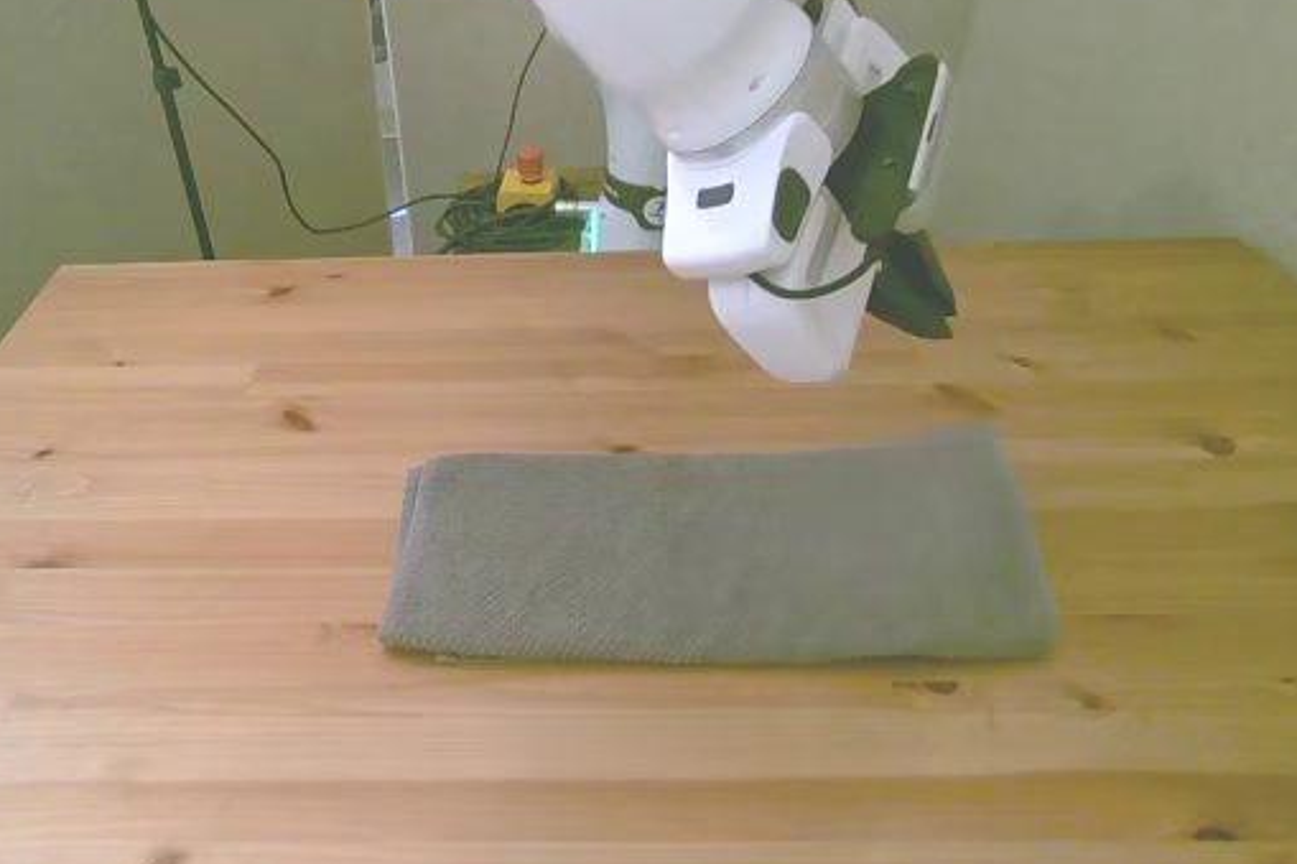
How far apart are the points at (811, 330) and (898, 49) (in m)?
0.18
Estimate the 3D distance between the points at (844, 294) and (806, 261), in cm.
3.1
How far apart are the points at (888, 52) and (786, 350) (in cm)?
18.3
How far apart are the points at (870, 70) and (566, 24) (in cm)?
19.6
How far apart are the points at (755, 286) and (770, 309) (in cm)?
1.3
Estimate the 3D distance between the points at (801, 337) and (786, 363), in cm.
2.5
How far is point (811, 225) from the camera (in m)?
0.47
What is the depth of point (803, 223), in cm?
45.7
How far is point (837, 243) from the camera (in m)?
0.50
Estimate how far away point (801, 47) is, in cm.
44.5
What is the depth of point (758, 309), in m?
0.47
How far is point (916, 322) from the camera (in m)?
0.58
